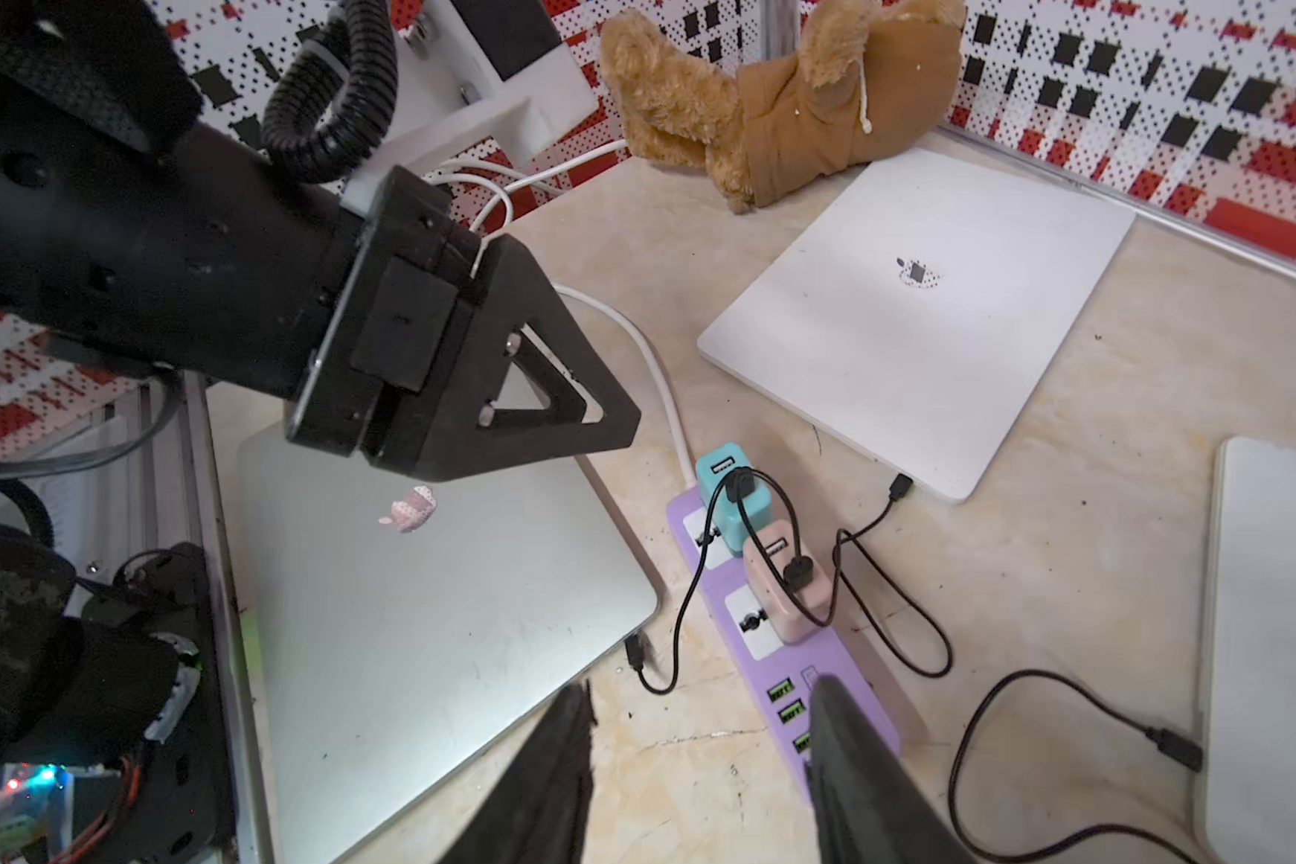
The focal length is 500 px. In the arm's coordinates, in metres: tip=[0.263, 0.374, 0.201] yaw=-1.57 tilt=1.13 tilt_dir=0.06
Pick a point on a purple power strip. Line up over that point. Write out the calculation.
Purple power strip: pixel (780, 667)
Spot straight below the gripper: (739, 808)
Gap right in the image ≈ 0.024 m
Gap up in the image ≈ 0.050 m
Image right, in the arm's axes = (cos(yaw), sin(yaw)) = (cos(-1.57), sin(-1.57)) = (0.001, -1.000)
Image up, in the arm's axes = (-sin(yaw), cos(yaw)) = (1.000, 0.001)
Move = gap right * image right + gap up * image up = 0.024 * (0.001, -1.000) + 0.050 * (1.000, 0.001) = (0.050, -0.024) m
New position = tip + move = (0.263, 0.374) + (0.050, -0.024) = (0.313, 0.350) m
Length of the move = sqrt(0.050^2 + (-0.024)^2) = 0.055 m
Lined up before moving (within 0.02 m)? 0.055 >= 0.02, so no
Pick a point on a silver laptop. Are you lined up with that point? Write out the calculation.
Silver laptop: pixel (428, 615)
Spot straight below the gripper: (739, 808)
Gap right in the image ≈ -0.180 m
Gap up in the image ≈ 0.086 m
Image right, in the arm's axes = (cos(yaw), sin(yaw)) = (cos(-1.57), sin(-1.57)) = (0.001, -1.000)
Image up, in the arm's axes = (-sin(yaw), cos(yaw)) = (1.000, 0.001)
Move = gap right * image right + gap up * image up = -0.180 * (0.001, -1.000) + 0.086 * (1.000, 0.001) = (0.086, 0.180) m
New position = tip + move = (0.263, 0.374) + (0.086, 0.180) = (0.349, 0.554) m
Length of the move = sqrt(0.086^2 + 0.180^2) = 0.199 m
Lined up (within 0.02 m)? 0.199 >= 0.02, so no
